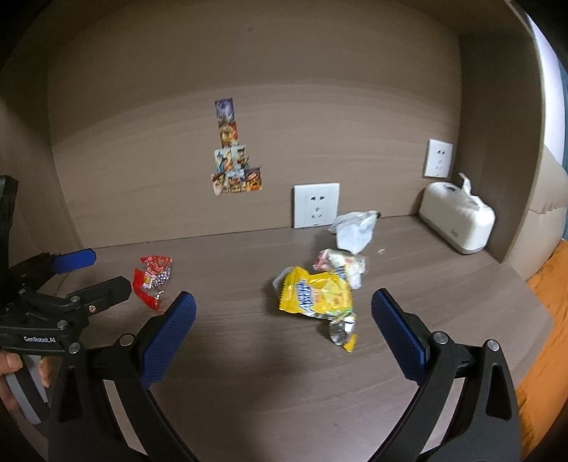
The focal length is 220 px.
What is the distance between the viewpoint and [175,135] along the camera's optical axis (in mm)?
300

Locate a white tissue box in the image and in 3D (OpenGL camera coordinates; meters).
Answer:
[458,222], at (0.339, 0.021, -0.319)

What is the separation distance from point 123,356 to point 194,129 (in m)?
0.337

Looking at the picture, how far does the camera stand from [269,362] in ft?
0.655

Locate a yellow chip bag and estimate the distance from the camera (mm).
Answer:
(316, 293), 222 mm

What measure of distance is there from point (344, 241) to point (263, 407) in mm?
223

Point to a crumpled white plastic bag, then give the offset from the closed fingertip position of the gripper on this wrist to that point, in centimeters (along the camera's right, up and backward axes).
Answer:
(355, 229), offset (10.3, 4.2, -17.0)

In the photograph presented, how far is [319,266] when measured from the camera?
0.286 metres

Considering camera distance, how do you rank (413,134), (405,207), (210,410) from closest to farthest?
(210,410)
(413,134)
(405,207)

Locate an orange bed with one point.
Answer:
(548, 373)

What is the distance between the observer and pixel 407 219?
43.6cm

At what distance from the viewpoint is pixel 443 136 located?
354 millimetres

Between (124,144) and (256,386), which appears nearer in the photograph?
(256,386)

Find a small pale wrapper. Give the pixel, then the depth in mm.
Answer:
(341, 263), 270 mm

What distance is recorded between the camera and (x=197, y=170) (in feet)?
1.114

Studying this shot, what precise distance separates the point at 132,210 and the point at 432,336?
1.524 ft

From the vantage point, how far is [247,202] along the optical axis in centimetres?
38.6

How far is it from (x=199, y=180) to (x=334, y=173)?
24.0cm

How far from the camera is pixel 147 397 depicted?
0.040 m

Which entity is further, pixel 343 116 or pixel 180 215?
pixel 180 215

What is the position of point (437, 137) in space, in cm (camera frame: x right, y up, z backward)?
(34.0, 21.2, -35.5)

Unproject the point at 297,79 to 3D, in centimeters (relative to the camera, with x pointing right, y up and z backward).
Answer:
(2.4, 24.2, -28.1)
